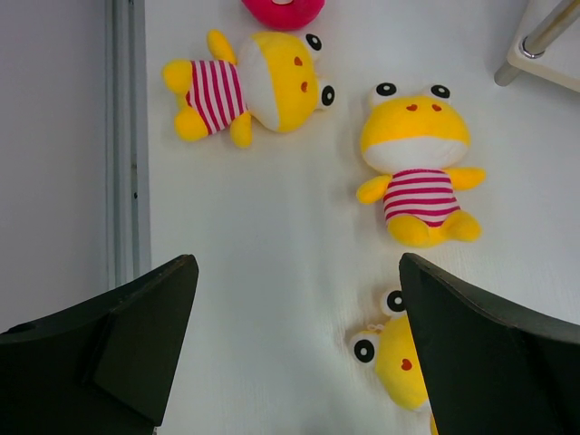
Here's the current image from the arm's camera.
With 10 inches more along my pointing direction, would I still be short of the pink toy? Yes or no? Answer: Yes
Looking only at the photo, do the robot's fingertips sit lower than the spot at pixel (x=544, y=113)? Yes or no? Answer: Yes.
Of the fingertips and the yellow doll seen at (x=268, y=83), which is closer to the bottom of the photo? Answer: The fingertips are nearer the bottom of the photo than the yellow doll seen at (x=268, y=83).
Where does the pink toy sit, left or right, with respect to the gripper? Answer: Relative to my fingers, the pink toy is on my left.
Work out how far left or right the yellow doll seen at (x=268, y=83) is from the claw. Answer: The sideways correction needed to align the end effector with the yellow doll seen at (x=268, y=83) is 1.3 inches to the left.
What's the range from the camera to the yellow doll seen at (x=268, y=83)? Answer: The range from the camera to the yellow doll seen at (x=268, y=83) is 15.8 inches.
